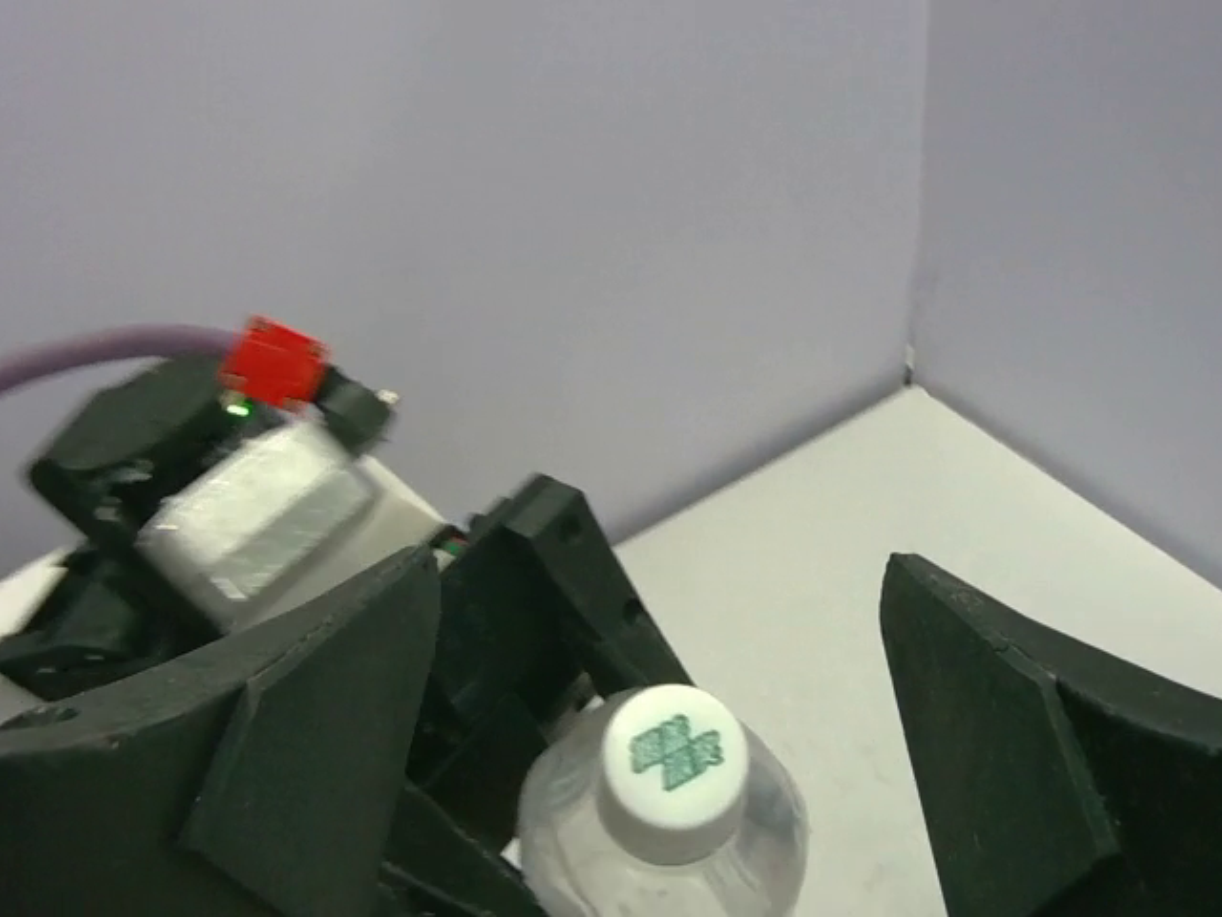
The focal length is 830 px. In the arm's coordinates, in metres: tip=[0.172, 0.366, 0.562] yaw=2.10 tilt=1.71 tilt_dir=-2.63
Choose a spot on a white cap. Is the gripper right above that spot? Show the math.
White cap: at (676, 753)
Going straight down, the gripper lands: below the picture
Error right in the picture ≈ -0.001 m
Error up in the picture ≈ -0.017 m, after correcting for the viewing angle (in raw pixels, the point is above the landing spot)
Picture right, in the arm's axes = (cos(yaw), sin(yaw)) = (cos(2.10), sin(2.10)) = (-0.505, 0.863)
Picture up, in the arm's axes = (-sin(yaw), cos(yaw)) = (-0.863, -0.505)
Move = error right × picture right + error up × picture up = -0.001 × (-0.505, 0.863) + (-0.017) × (-0.863, -0.505) = (0.015, 0.008) m
Goal = tip + move = (0.172, 0.366) + (0.015, 0.008) = (0.187, 0.374) m
Distance to move = √(0.015² + 0.008²) = 0.017 m
Lined up (within 0.02 m)? 0.017 < 0.02, so yes
